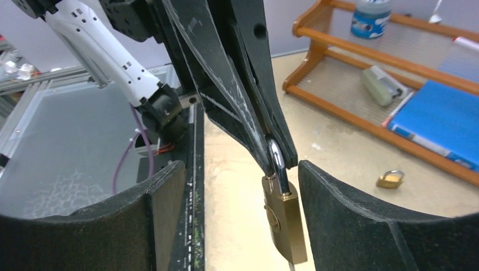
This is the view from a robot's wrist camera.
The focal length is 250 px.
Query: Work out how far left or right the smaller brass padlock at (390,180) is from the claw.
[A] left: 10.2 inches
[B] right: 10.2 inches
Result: [B] right: 10.2 inches
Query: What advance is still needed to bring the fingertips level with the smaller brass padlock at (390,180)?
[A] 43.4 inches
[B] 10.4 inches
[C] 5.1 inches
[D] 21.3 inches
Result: [C] 5.1 inches
